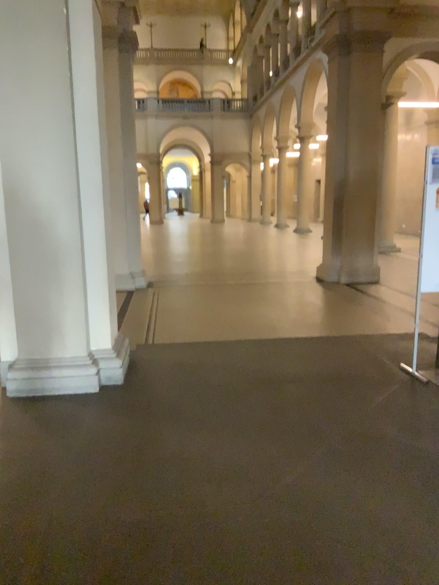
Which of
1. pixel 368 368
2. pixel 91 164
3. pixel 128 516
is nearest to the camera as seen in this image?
pixel 128 516

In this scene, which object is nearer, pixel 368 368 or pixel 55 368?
pixel 55 368

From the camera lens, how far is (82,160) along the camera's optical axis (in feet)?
12.6

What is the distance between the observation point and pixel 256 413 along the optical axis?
3.54 meters

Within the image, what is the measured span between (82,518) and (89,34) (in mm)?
3471

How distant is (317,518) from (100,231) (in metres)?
2.80

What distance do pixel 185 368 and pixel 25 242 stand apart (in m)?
1.77

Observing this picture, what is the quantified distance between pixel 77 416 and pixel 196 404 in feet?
2.86

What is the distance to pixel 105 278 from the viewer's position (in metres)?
4.26

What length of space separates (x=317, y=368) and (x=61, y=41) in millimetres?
3427

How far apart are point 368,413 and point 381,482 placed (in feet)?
2.93

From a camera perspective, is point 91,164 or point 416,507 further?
point 91,164

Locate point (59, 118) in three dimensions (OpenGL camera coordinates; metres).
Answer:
(-1.22, 1.28, -3.73)

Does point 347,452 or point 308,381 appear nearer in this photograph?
point 347,452

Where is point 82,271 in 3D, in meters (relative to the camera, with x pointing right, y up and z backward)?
(-1.13, 0.12, -4.02)

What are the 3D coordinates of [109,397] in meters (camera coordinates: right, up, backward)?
(-0.86, -0.88, -3.85)

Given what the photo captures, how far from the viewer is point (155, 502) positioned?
251cm

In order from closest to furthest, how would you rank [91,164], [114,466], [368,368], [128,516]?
[128,516], [114,466], [91,164], [368,368]

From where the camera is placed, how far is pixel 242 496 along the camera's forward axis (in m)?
2.56

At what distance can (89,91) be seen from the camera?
3867 millimetres

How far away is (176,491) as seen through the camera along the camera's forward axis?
8.55 feet

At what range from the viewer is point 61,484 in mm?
2668

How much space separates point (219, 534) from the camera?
7.42ft
